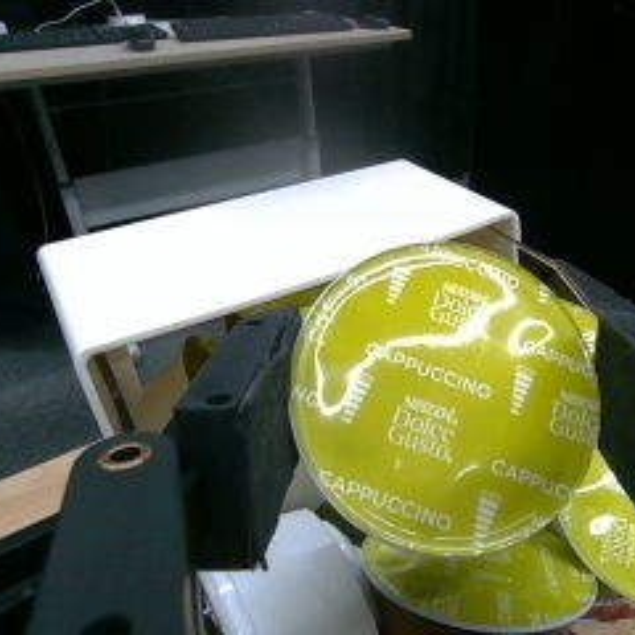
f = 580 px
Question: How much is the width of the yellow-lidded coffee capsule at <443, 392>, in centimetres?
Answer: 4.6

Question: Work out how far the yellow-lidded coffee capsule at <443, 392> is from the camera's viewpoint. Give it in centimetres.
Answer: 8.2

